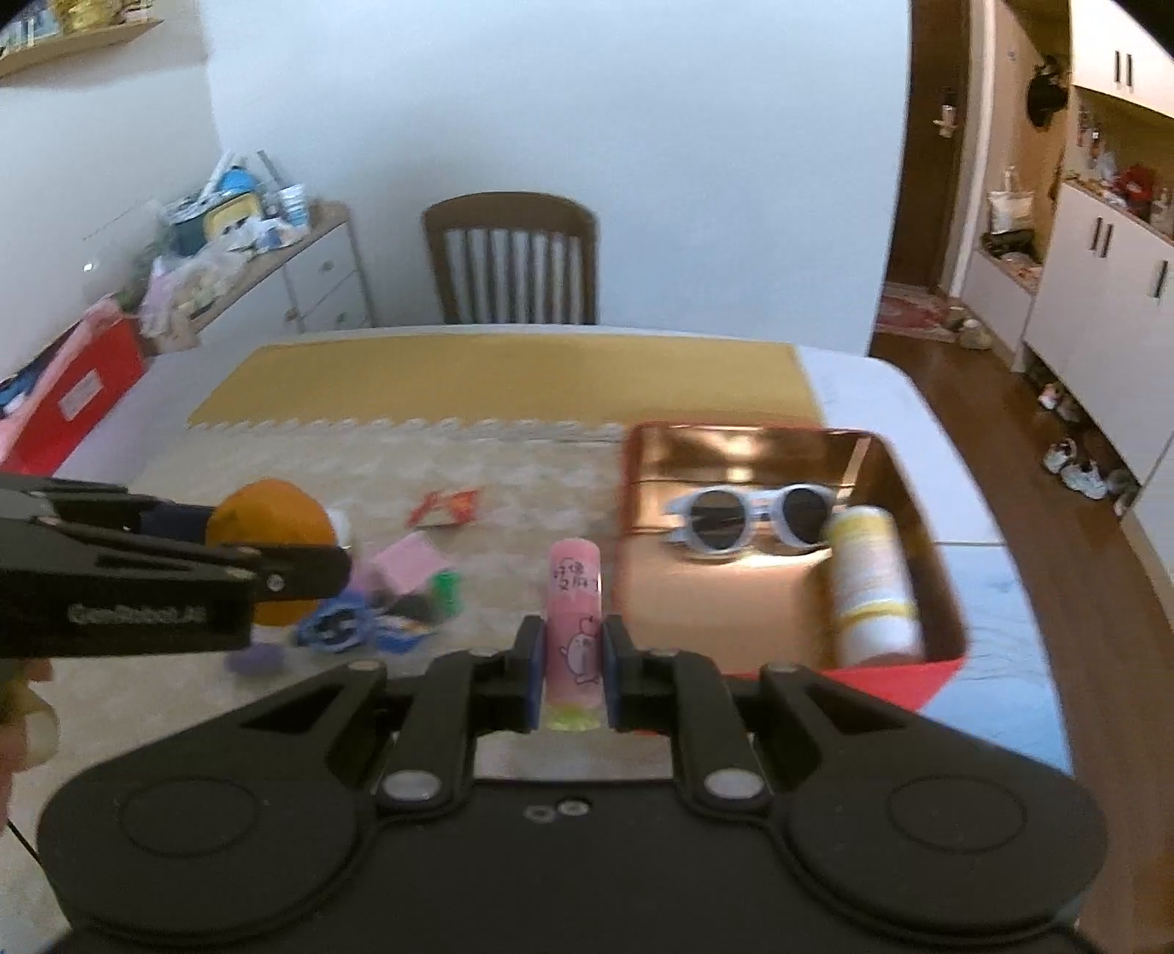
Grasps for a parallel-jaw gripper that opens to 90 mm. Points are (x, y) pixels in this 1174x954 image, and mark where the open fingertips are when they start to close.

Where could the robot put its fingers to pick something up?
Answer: [[406, 511], [503, 521]]

